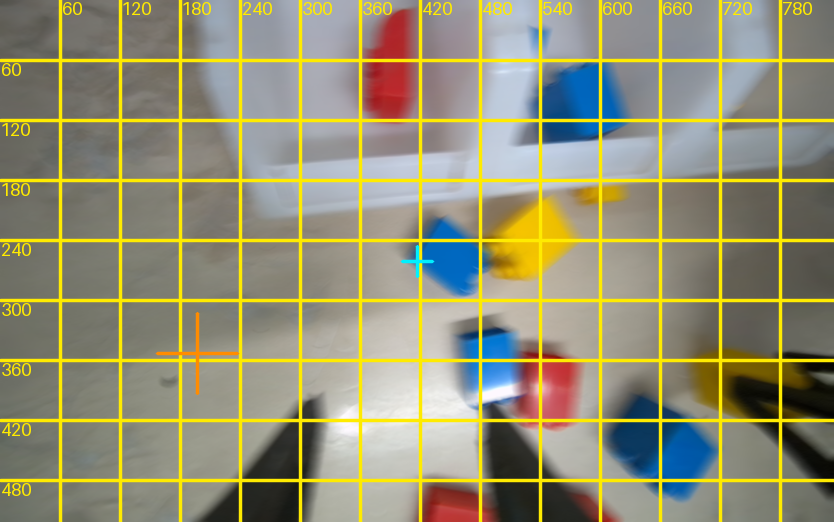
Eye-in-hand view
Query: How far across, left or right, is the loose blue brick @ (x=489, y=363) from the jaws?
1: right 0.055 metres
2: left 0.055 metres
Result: 1: right 0.055 metres
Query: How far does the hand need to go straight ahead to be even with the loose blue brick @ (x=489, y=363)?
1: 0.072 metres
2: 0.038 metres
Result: 1: 0.072 metres
